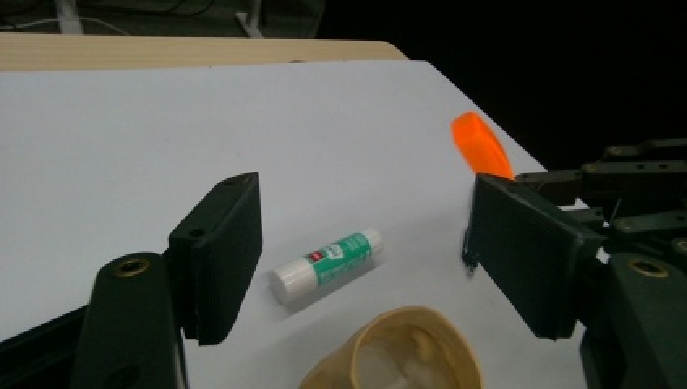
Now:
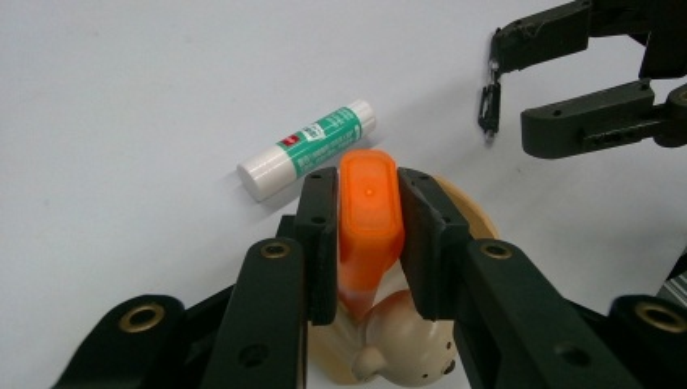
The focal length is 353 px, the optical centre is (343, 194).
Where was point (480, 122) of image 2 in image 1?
[463, 257]
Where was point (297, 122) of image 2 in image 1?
[320, 237]
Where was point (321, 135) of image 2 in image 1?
[340, 255]
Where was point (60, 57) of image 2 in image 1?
[137, 155]
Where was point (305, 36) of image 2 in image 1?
[331, 164]
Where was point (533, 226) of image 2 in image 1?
[503, 355]
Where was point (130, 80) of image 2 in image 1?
[189, 181]
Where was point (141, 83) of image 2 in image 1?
[198, 185]
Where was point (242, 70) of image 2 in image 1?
[278, 186]
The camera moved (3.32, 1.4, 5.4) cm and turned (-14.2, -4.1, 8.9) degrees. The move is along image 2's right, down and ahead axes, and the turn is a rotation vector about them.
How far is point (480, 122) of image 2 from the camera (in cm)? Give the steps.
In image 1: (463, 257)
Lens distortion: small
With the camera's turn undone = (463, 257) rotated by (14.2, 4.1, -8.9) degrees = (493, 148)
Shift in y = 148 - 122 = 26 px
Pixels from centre = 148 - 194 = -46 px
Depth = (focal length * move down - pixels from centre * move ahead) / shift = (353 * 1.4 - (-46) * 5.4) / 26 = (494.2 - (-248.4)) / 26 = 742.6 / 26 = 28.6 cm
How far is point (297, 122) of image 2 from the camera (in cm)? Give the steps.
In image 1: (320, 237)
Lens distortion: small
With the camera's turn undone = (320, 237) rotated by (14.2, 4.1, -8.9) degrees = (345, 150)
Shift in x = 345 - 297 = 48 px
Pixels from centre = 345 - 343 = 2 px
Depth = (focal length * move right - pixels from centre * move ahead) / shift = (353 * 3.32 - 2 * 5.4) / 48 = (1171.96 - 10.8) / 48 = 1161.16 / 48 = 24.2 cm
